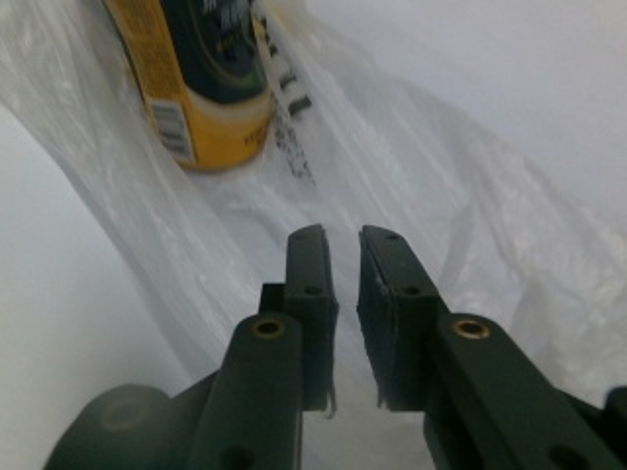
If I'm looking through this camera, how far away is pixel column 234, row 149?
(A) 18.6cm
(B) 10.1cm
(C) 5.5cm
A
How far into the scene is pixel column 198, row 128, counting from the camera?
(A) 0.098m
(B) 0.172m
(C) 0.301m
B
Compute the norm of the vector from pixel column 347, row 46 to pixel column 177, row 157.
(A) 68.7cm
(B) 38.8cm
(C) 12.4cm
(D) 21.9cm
C
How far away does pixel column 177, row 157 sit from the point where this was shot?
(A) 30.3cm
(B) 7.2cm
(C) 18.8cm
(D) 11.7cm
C
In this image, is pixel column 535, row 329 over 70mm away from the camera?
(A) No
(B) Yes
B
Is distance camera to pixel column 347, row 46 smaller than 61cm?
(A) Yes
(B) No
A
